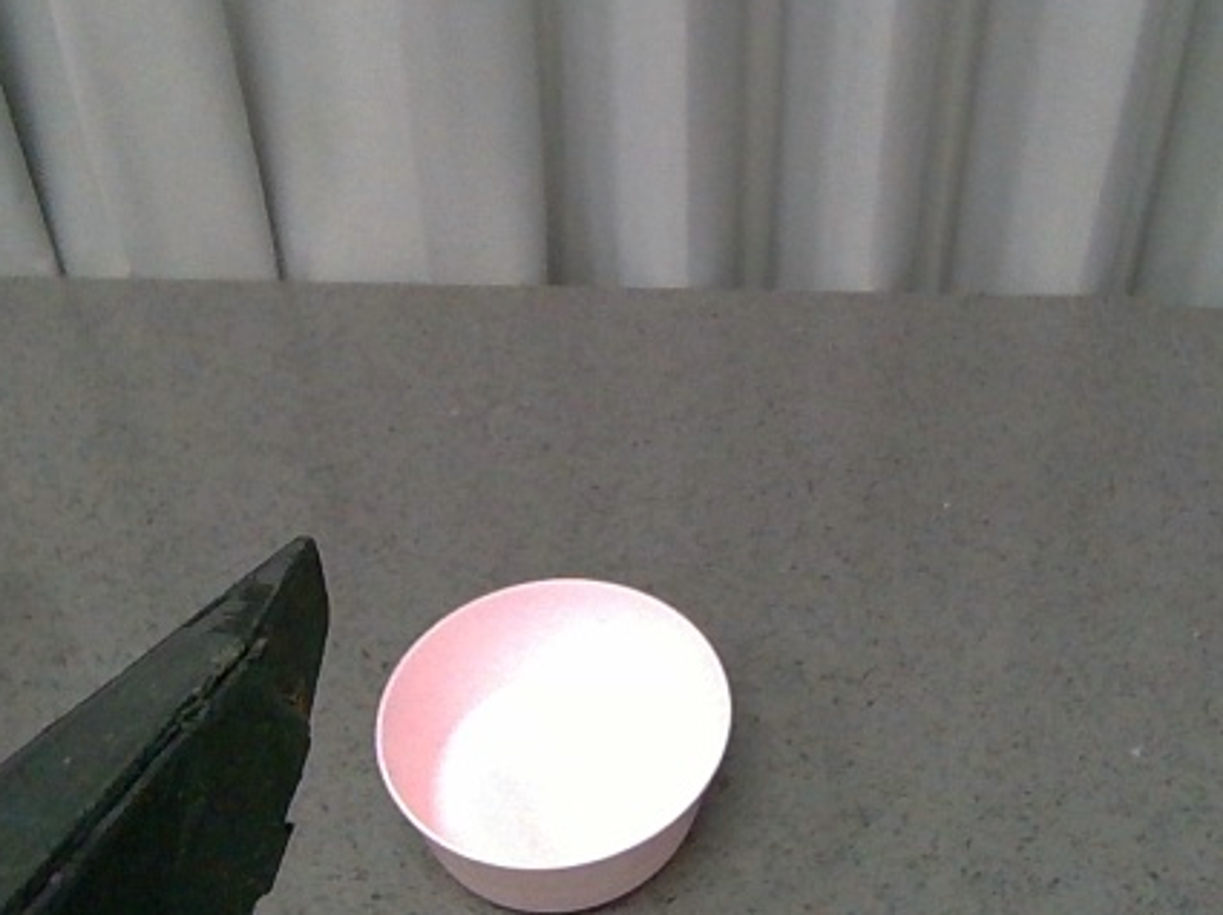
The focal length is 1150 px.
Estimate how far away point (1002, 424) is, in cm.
61.7
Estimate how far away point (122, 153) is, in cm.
68.7
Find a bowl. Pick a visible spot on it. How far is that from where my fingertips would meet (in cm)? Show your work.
Where the fingertips would meet: pixel (767, 567), depth ≈ 10.0 cm
Bowl: pixel (553, 735), depth ≈ 43.8 cm
Forward = object depth - fingertip depth = 43.8 - 10.0 = 33.8 cm
Right of the fingertips ≈ -5.5 cm
Down from the fingertips ≈ 14.0 cm
Straight-line distance = √(forward² + right² + down²) = √(33.8² + (-5.5)² + 14.0²) = 37.0 cm
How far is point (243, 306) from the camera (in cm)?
72.0
